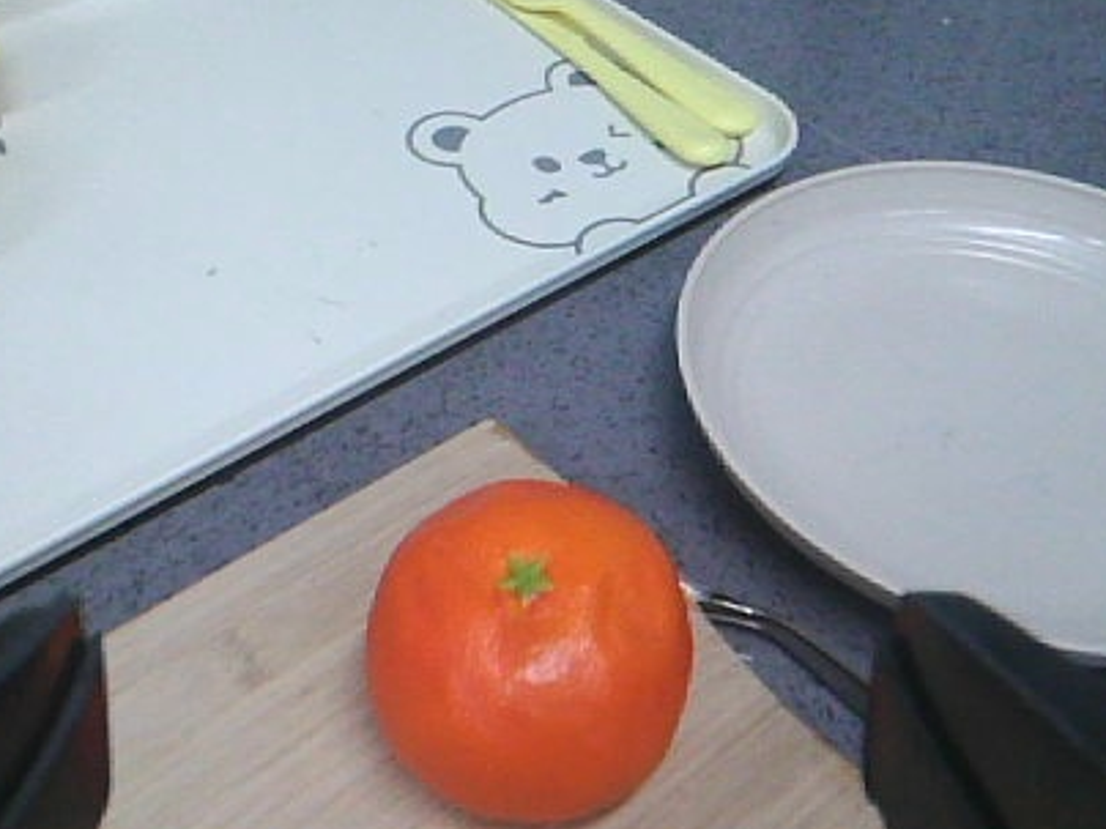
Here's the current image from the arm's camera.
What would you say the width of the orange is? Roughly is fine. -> 7 centimeters
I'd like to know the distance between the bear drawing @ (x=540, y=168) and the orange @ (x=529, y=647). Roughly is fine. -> 26 centimeters
